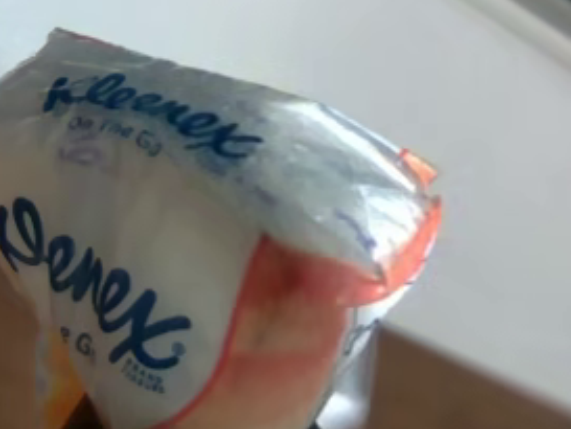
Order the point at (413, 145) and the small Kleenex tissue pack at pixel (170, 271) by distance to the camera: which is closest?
The small Kleenex tissue pack at pixel (170, 271).
